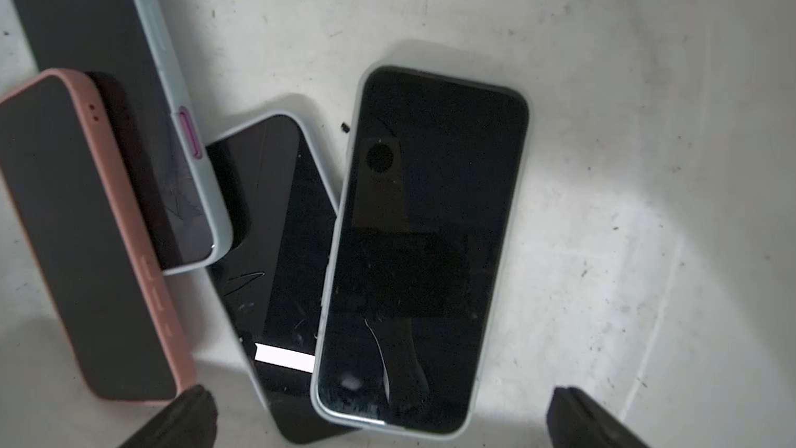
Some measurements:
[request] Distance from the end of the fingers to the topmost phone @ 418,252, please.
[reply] My estimate: 65 mm.
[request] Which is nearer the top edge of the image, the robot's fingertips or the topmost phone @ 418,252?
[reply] The topmost phone @ 418,252 is closer to the top edge than the robot's fingertips.
